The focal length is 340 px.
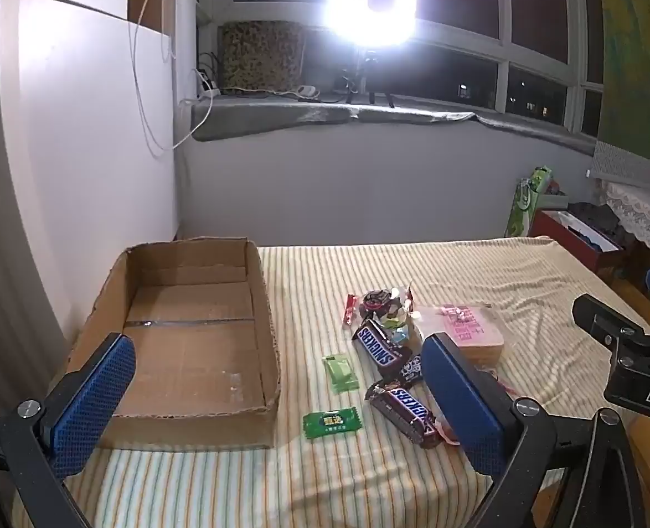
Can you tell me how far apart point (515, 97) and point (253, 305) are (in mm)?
1989

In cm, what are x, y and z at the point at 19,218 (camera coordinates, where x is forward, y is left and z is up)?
(20.4, 26.2, 3.4)

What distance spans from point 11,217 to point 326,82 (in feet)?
4.748

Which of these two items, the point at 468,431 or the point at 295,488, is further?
the point at 295,488

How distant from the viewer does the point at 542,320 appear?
39.6cm

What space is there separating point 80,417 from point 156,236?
673 mm

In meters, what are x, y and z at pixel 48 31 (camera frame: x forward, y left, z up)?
(0.193, 0.268, 0.231)

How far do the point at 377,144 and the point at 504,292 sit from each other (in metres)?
0.570

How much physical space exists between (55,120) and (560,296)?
0.714 meters

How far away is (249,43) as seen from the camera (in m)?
1.216

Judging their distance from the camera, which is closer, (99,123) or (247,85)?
(99,123)

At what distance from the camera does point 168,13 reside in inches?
23.36

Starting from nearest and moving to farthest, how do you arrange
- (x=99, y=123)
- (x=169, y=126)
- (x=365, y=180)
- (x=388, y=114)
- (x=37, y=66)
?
1. (x=37, y=66)
2. (x=99, y=123)
3. (x=169, y=126)
4. (x=388, y=114)
5. (x=365, y=180)

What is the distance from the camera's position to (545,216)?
920 millimetres

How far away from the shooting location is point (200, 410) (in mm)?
257

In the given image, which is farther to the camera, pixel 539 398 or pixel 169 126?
pixel 169 126

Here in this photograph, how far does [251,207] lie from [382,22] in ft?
2.152

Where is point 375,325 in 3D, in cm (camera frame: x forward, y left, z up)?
(33.9, -5.1, -6.2)

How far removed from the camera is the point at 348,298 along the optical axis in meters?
0.418

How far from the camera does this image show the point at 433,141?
35.37 inches

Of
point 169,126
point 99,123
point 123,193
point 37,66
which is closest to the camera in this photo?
point 37,66

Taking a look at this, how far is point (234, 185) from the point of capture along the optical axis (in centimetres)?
86.5

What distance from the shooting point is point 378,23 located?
0.772 m
